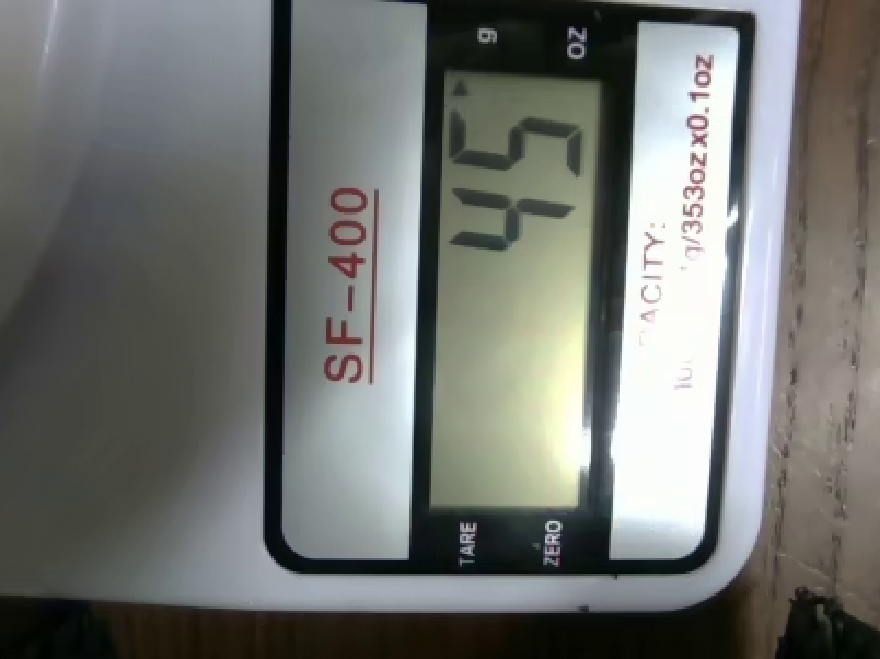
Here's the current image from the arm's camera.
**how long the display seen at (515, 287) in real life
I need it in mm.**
53

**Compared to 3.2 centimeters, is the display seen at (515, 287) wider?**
no

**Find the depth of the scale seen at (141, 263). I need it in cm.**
8.5

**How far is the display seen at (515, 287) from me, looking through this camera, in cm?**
8.7

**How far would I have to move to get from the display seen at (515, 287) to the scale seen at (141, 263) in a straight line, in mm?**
45

